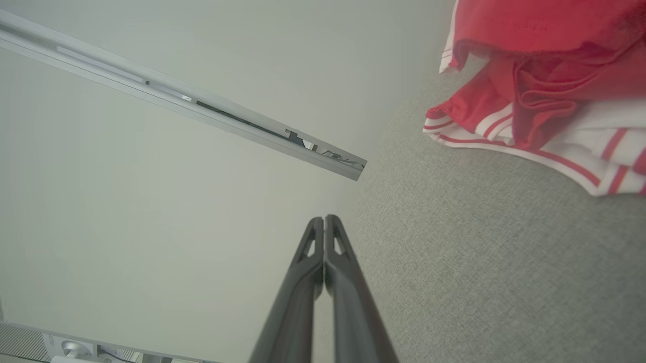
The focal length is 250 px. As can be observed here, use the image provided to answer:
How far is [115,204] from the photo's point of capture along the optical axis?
0.716m

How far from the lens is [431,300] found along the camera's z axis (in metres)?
0.189

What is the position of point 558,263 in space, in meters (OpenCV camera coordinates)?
(0.126, 0.033, 0.129)

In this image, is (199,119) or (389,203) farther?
(199,119)

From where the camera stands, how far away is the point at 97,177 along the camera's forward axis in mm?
677

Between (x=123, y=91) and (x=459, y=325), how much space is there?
2.619 feet

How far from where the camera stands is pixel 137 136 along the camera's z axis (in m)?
0.645

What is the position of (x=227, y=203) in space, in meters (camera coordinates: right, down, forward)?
(-0.290, 0.005, 0.752)

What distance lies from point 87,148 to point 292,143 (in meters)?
0.550

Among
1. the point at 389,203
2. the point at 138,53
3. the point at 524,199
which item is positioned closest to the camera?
the point at 524,199

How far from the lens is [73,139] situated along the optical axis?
627 mm

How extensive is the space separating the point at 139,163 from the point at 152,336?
0.683m

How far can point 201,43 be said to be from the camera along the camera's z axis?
58.3cm

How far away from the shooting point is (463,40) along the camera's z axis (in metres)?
0.170

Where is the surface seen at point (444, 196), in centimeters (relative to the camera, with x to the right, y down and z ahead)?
(10.8, -0.5, 22.0)

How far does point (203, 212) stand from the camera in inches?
29.79

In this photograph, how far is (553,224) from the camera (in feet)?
0.457

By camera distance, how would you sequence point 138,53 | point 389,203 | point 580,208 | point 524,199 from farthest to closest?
point 138,53
point 389,203
point 524,199
point 580,208

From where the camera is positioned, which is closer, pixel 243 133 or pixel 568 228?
pixel 568 228

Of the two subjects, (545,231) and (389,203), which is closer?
(545,231)

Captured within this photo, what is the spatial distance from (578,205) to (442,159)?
120mm

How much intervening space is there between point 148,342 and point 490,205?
1226 mm
